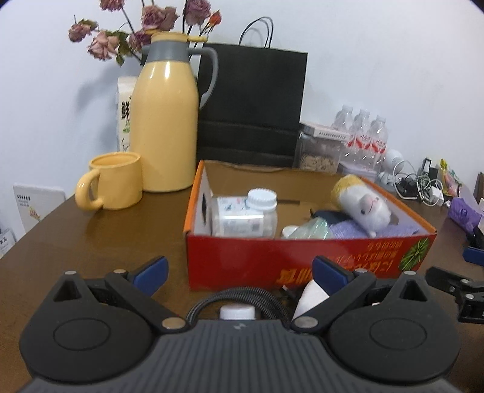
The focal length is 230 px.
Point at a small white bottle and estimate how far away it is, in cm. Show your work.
Pixel: (251, 216)
Opposite edges: (212, 212), (276, 212)
Size in pixels = 276 - 212 = 64 px
True size ≈ 8.0 cm
Depth = focal length * true size / size in pixels = 230 * 8.0 / 64 = 28.8 cm
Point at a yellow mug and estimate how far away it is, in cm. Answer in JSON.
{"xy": [115, 179], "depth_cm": 31.2}
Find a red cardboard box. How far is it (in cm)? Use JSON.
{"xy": [219, 262], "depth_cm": 19.1}
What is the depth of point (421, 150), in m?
0.614
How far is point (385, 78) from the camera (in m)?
0.523
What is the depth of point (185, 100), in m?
0.367
